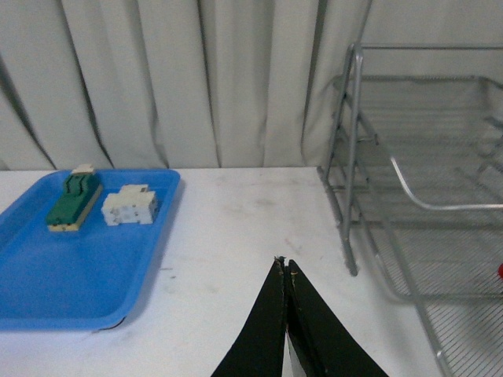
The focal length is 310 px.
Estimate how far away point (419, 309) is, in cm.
25.0
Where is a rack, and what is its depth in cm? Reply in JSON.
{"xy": [353, 195], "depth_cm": 43.9}
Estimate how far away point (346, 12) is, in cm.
47.1
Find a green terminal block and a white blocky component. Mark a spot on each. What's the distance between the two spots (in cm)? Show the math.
Green terminal block: at (71, 201), depth ≈ 51.5 cm
White blocky component: at (130, 206), depth ≈ 49.3 cm
Difference across the image ≈ 10.7 cm
Depth difference = 51.5 − 49.3 = 2.2 cm
Total distance = √(difference across the image² + depth difference²) = √(10.7² + 2.2²) = 10.9 cm
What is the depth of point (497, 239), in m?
0.461
